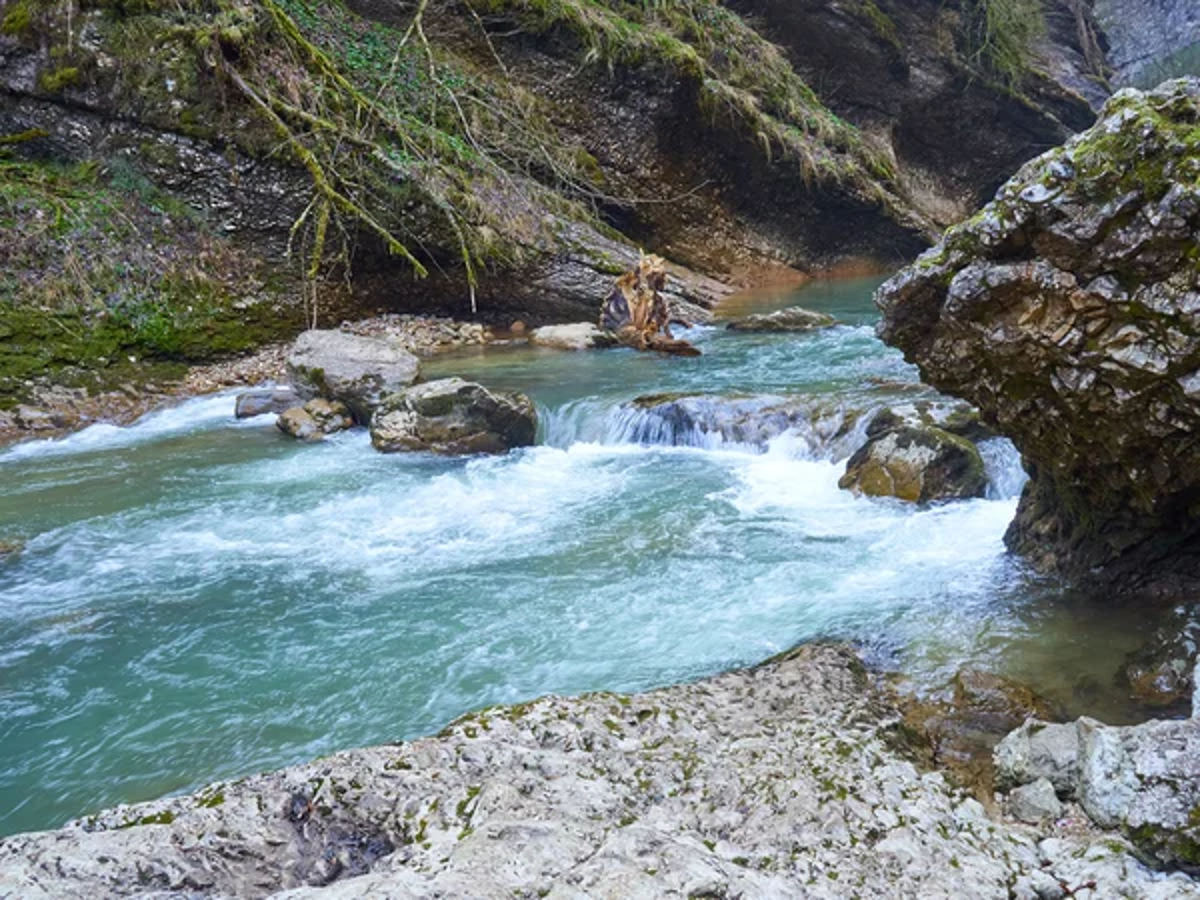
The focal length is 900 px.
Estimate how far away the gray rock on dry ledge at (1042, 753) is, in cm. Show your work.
Edges: (993, 758), (1080, 758)
Physical size ≈ 26.6 cm
Size in pixels = 1080 − 993 = 87 px
Depth = focal length × physical size / size in pixels = 900 × 26.6 / 87 = 275.2 cm
